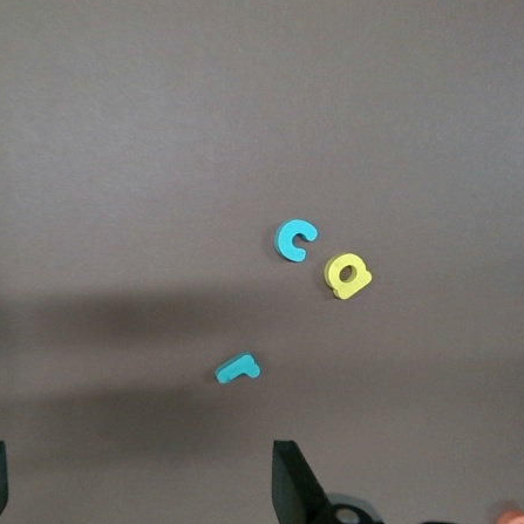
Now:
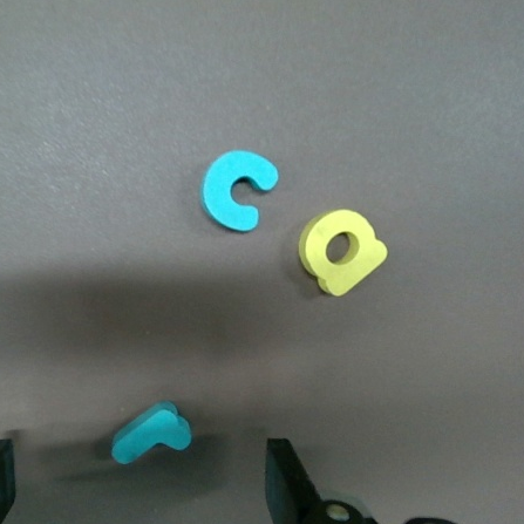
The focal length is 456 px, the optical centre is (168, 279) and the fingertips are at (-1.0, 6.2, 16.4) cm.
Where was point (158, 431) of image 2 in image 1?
[242, 367]
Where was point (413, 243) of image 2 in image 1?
[386, 273]
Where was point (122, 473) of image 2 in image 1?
[219, 389]
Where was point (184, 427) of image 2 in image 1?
[257, 365]
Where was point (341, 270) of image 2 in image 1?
[346, 285]
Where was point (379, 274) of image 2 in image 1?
[366, 289]
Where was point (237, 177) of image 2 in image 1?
[295, 233]
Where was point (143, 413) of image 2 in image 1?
[234, 356]
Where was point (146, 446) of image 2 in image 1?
[236, 374]
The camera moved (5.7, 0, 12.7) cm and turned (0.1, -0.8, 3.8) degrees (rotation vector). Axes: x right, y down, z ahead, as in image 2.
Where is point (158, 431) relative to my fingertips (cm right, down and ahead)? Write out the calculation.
Match in image 1: (242, 367)
Lens distortion: small
Corrected for the turn = (242, 367) rotated by (-0.1, 0.8, -3.8) degrees = (254, 363)
Parallax in x = 254 - 158 = 96 px
Pixels from centre = 254 - 168 = 86 px
Depth = (focal length * move right - pixels from centre * move ahead) / parallax = (456 * 5.7 - 86 * 12.7) / 96 = (2599.2 - 1092.2) / 96 = 1507 / 96 = 15.7 cm
Right of the camera = (x - centre x) * depth / focal length = (158 - 168) * 15.7 / 456 = -0.3 cm
Down from the camera = (y - centre y) * depth / focal length = (431 - 279) * 15.7 / 456 = 5.2 cm
Offset = (right, down, depth) - fingertips = (-0.3, 5.2, 15.7) - (-1.0, 6.2, 16.4) = (0.7, -1.0, -0.7) cm
Between the fingers? yes
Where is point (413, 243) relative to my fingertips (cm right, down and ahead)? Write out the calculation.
Match in image 1: (386, 273)
Lens distortion: small, but the point shifts too little to triangulate reliably
Estimated depth: about 16.0 cm
Right of the camera = (x - centre x) * depth / focal length = (413 - 168) * 16.0 / 456 = 8.6 cm
Down from the camera = (y - centre y) * depth / focal length = (243 - 279) * 16.0 / 456 = -1.3 cm
Offset = (right, down, depth) - fingertips = (8.6, -1.3, 16.0) - (-1.0, 6.2, 16.4) = (9.6, -7.5, -0.4) cm
Between the fingers? no
